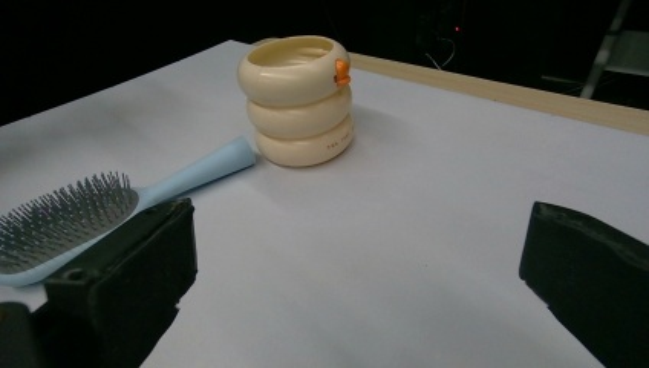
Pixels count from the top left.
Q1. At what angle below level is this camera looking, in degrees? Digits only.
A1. 40

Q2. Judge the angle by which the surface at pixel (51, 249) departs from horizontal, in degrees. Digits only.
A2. 15

